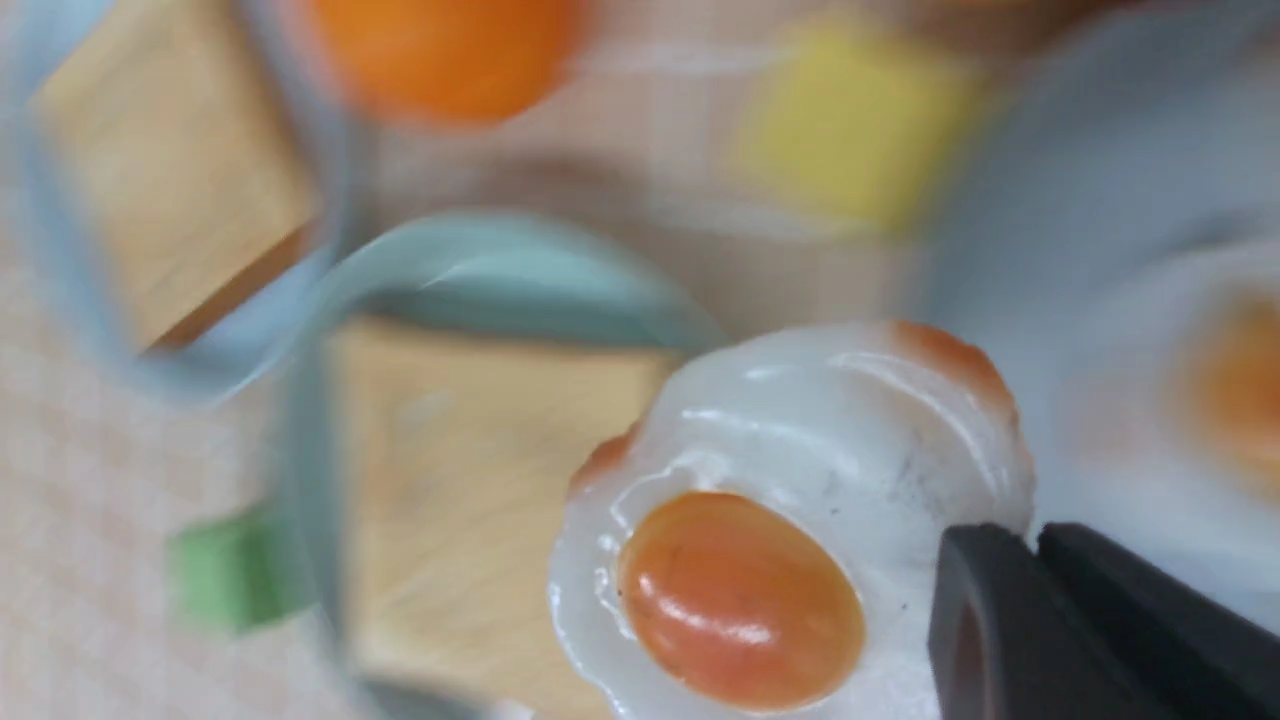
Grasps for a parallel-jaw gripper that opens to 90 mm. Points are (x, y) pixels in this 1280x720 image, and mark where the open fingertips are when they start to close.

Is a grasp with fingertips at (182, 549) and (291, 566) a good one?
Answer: Yes

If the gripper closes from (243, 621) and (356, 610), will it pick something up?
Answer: No

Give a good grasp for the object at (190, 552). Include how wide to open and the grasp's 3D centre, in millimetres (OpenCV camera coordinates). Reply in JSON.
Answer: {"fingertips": [[208, 490], [265, 658]], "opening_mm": 65, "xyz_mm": [-153, 72, 331]}

